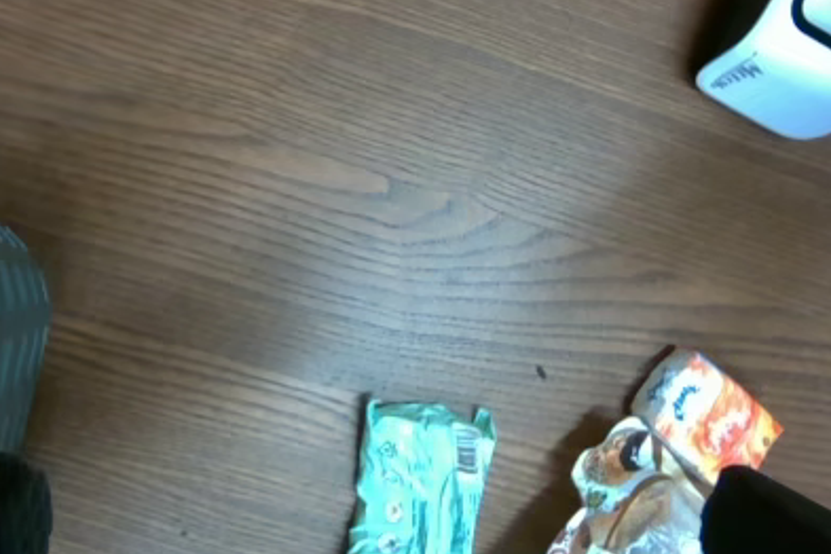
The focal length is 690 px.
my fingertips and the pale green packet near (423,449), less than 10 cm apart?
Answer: nope
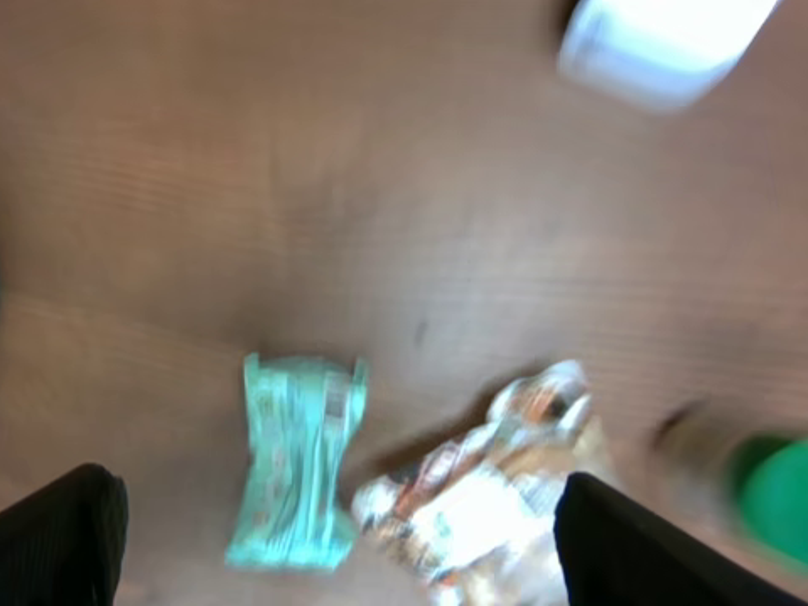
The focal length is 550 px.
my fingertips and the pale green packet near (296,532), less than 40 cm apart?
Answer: yep
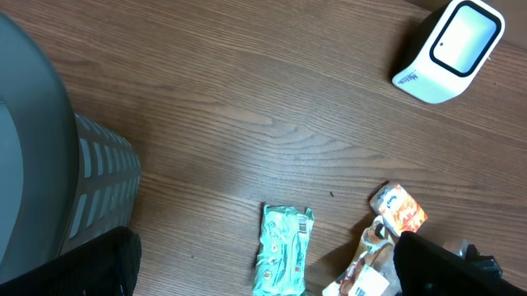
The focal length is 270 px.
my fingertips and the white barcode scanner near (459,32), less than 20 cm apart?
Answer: nope
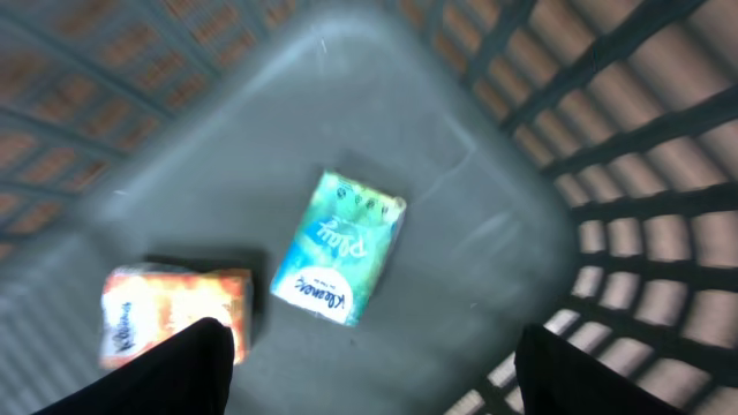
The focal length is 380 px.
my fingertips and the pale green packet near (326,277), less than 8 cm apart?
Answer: nope
